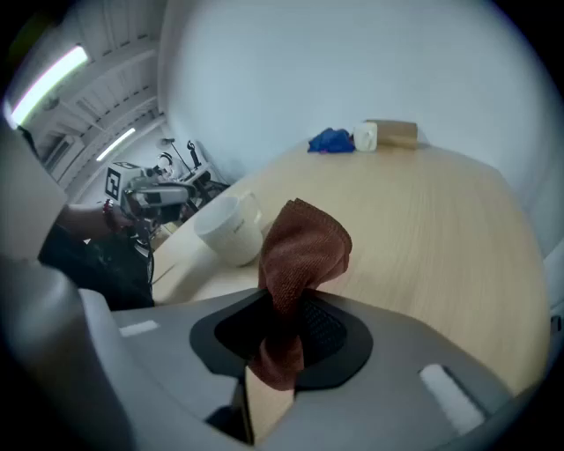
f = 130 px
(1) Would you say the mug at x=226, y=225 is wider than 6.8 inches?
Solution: no
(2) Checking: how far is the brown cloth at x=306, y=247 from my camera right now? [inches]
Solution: 3.9 inches
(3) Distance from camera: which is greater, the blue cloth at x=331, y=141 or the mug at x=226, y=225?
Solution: the blue cloth
